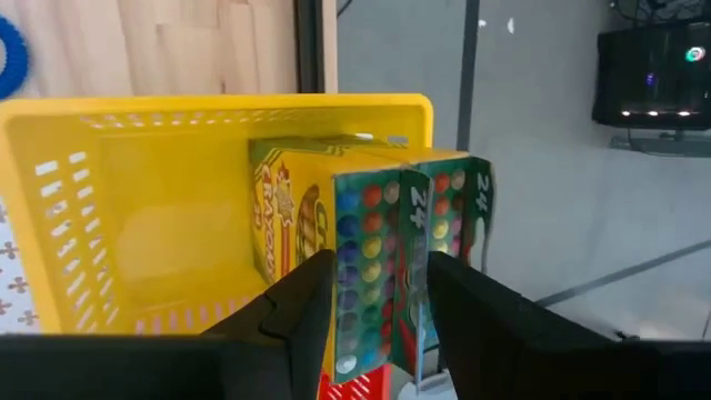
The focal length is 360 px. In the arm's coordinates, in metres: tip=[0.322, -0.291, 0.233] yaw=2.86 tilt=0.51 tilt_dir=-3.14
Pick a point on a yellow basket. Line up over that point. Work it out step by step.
Yellow basket: pixel (67, 223)
Going straight down, the gripper lands at: (377, 256)
Error right in the image ≈ -0.089 m
Error up in the image ≈ 0.008 m
Image right, in the arm's axes = (cos(yaw), sin(yaw)) = (cos(2.86), sin(2.86)) = (-0.961, 0.278)
Image up, in the arm's axes = (-sin(yaw), cos(yaw)) = (-0.278, -0.961)
Move = error right * image right + error up * image up = -0.089 * (-0.961, 0.278) + 0.008 * (-0.278, -0.961) = (0.083, -0.032) m
New position = tip + move = (0.322, -0.291) + (0.083, -0.032) = (0.405, -0.323) m
Length of the move = sqrt(0.083^2 + (-0.032)^2) = 0.089 m
Lined up to begin with (within 0.02 m)? 0.089 >= 0.02, so no
